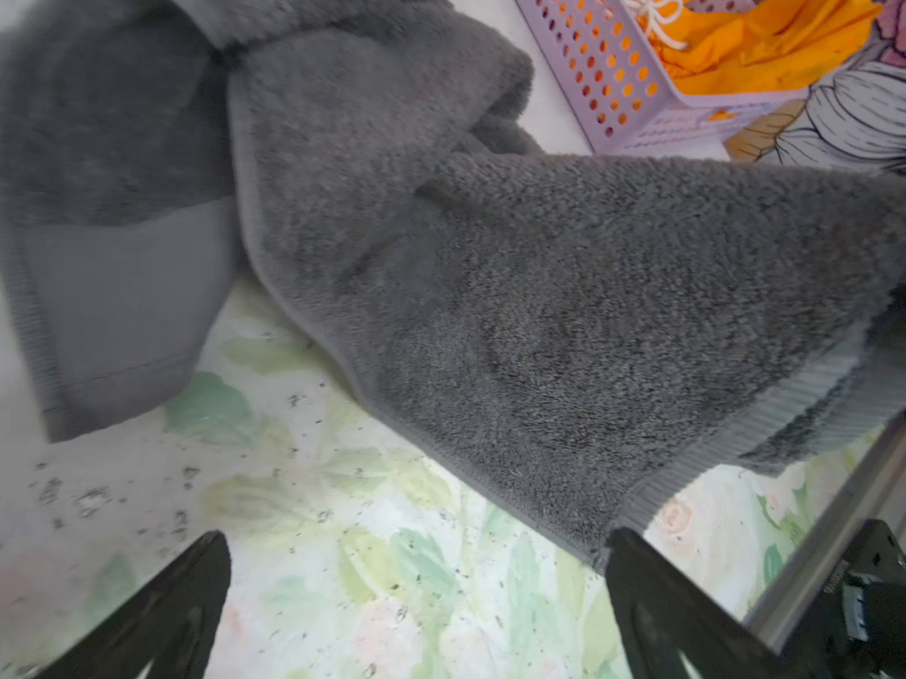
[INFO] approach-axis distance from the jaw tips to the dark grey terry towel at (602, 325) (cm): 7
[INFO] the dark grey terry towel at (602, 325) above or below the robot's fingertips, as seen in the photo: above
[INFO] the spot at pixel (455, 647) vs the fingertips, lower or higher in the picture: lower
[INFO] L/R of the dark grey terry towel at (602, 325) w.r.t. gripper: right
